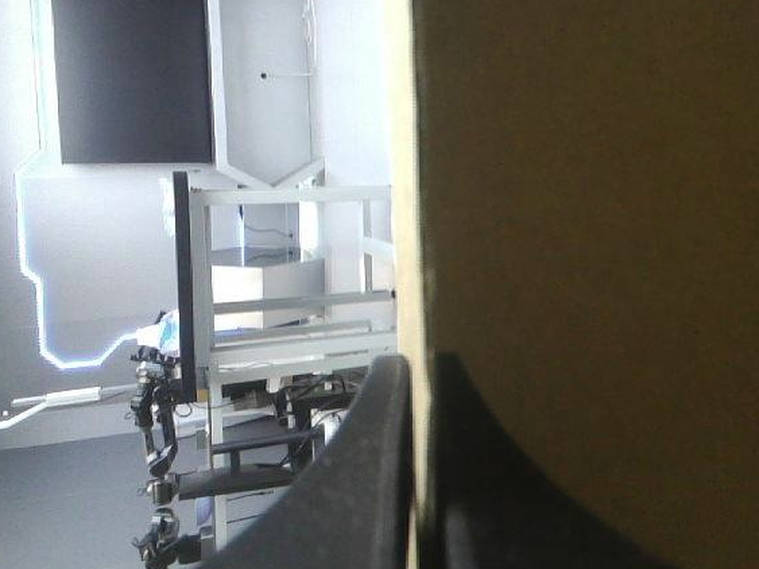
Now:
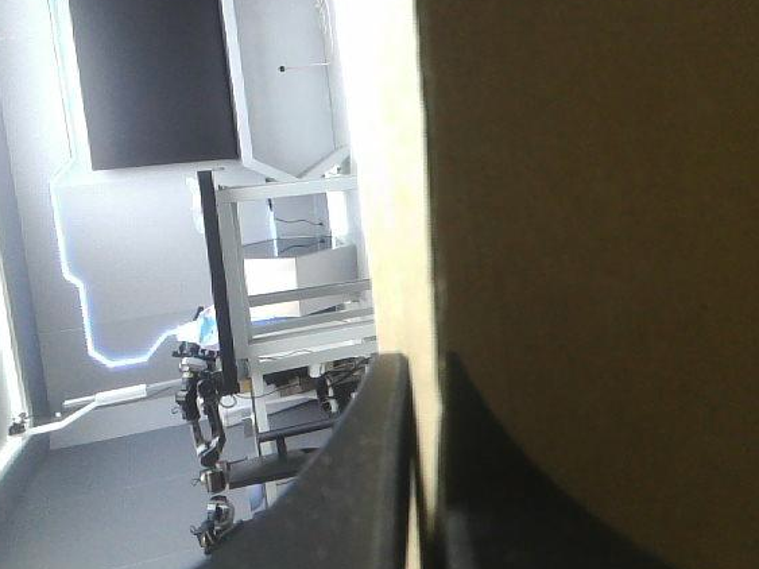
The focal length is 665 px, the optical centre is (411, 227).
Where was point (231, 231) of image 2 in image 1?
[201, 234]
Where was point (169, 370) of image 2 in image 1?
[124, 374]
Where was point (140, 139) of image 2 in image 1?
[114, 136]
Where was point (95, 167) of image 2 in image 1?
[64, 161]
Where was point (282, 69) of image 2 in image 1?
[263, 76]
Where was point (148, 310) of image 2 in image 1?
[107, 312]
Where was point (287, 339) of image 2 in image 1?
[249, 349]
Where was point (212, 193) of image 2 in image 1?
[186, 193]
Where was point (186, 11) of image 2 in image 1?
[171, 12]
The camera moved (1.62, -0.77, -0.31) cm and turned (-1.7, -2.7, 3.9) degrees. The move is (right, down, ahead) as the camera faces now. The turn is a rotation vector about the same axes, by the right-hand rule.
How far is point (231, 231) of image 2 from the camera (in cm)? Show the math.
In image 1: (201, 234)
Lens distortion: small
With the camera's turn undone = (201, 234) rotated by (1.7, 2.7, -3.9) degrees = (235, 227)
Disparity in x = 235 − 231 = 4 px, too small to triangulate
Depth ≈ 228.5 cm
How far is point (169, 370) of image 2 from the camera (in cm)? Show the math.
In image 1: (124, 374)
Lens distortion: small
With the camera's turn undone = (124, 374) rotated by (1.7, 2.7, -3.9) degrees = (172, 369)
Disparity in x = 172 − 169 = 3 px, too small to triangulate
Depth ≈ 372.1 cm
